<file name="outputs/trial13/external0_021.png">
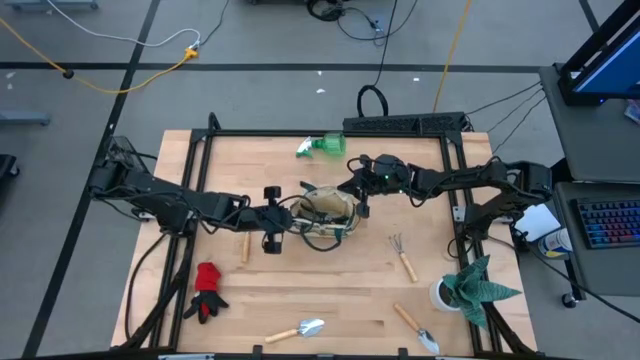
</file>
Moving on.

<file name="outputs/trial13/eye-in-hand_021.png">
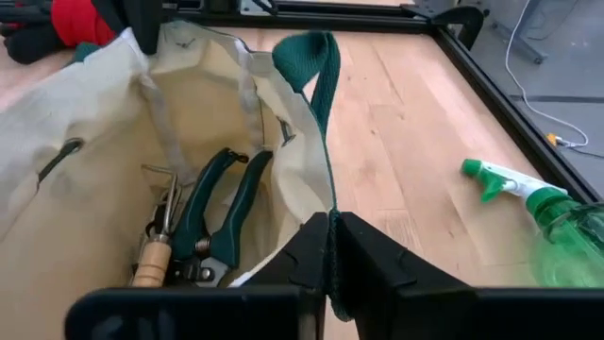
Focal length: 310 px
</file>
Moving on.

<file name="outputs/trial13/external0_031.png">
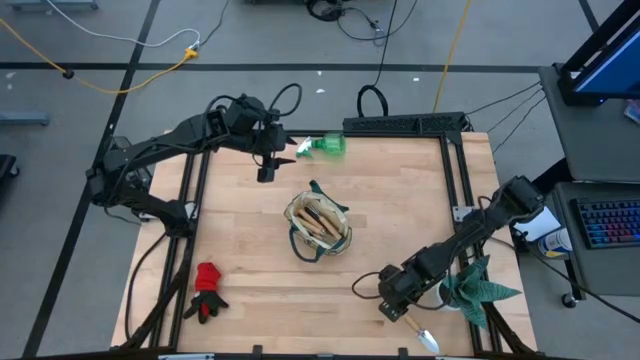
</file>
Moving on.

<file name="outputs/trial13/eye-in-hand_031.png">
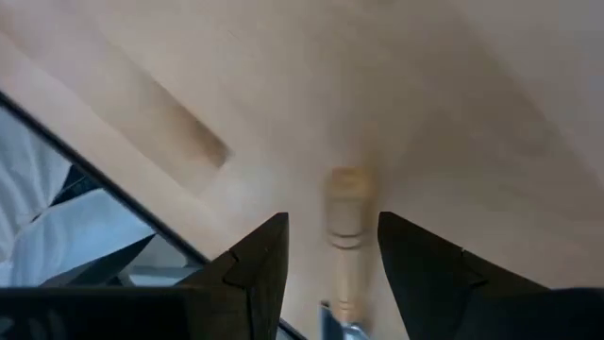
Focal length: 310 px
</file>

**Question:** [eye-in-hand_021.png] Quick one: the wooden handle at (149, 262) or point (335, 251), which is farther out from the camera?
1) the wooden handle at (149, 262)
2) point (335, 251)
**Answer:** 1

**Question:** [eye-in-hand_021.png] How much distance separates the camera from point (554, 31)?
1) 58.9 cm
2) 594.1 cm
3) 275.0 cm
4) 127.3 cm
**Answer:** 3

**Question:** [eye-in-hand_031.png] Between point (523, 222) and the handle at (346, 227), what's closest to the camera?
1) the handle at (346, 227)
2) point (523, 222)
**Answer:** 2

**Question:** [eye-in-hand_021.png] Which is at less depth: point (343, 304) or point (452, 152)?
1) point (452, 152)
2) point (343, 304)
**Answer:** 2

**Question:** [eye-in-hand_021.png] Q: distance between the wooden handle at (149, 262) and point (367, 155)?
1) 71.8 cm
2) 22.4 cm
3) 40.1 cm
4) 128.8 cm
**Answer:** 2

